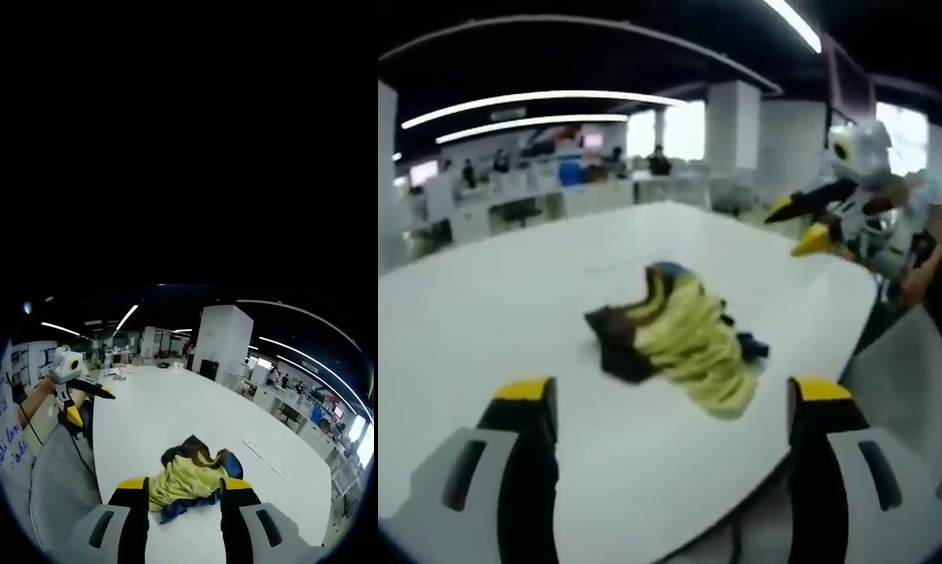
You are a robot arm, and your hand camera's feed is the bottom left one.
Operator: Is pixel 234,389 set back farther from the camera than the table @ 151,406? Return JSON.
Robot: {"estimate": true}
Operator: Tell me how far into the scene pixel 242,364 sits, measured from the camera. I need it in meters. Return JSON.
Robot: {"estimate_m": 2.20}
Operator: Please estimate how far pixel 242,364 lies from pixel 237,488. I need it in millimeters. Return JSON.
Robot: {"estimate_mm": 2777}
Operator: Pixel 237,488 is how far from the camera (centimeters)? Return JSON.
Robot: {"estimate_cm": 8}
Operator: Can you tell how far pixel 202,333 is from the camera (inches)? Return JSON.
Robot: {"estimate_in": 104}
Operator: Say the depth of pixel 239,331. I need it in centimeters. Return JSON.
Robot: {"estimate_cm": 216}
